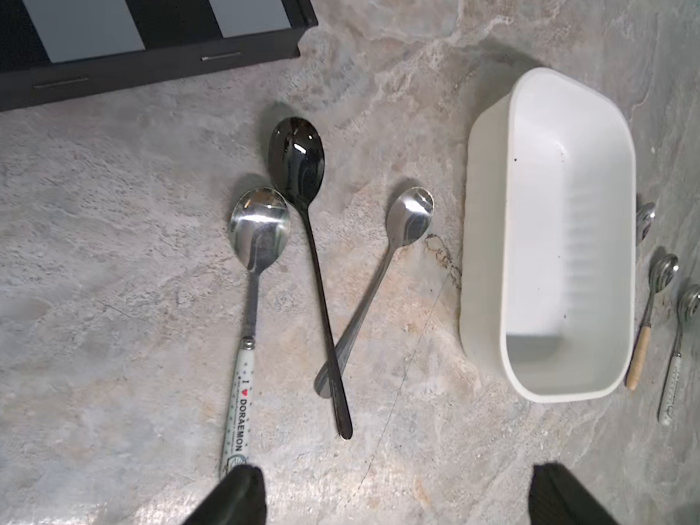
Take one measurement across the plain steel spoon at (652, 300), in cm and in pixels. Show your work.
Real span: about 15.8 cm
Opposite edges: (626, 379), (669, 254)
Apparent span = sqrt((669 - 626)^2 + (379 - 254)^2) = 132 px
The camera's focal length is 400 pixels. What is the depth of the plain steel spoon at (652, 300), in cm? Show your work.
Distance = focal length * real span / apparent span = 400 * 15.8 / 132 = 47.9 cm
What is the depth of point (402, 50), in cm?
32.4
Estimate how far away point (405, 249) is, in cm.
31.8
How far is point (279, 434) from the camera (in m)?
0.26
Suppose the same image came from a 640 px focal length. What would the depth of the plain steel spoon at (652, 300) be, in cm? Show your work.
Distance = focal length * real span / apparent span = 640 * 15.8 / 132 = 76.6 cm
